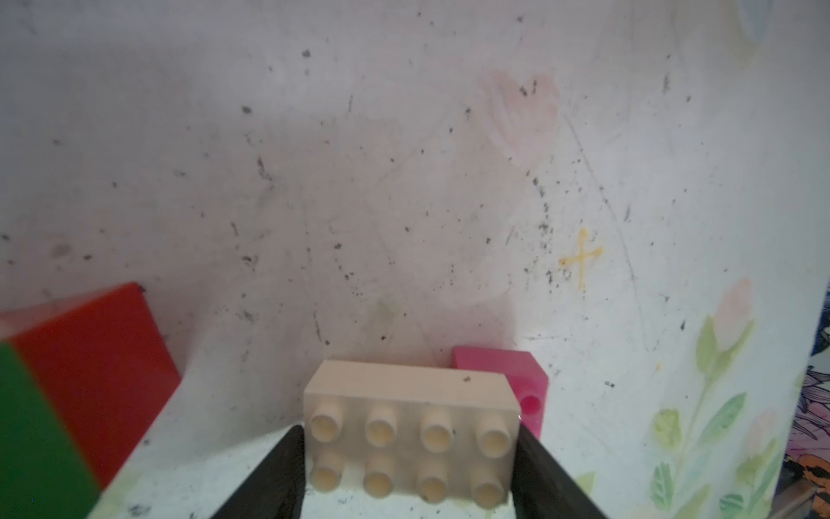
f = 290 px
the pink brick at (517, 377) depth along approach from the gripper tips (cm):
1.9
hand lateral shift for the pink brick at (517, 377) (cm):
4.1 to the right
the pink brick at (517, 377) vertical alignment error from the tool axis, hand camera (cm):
0.6 up
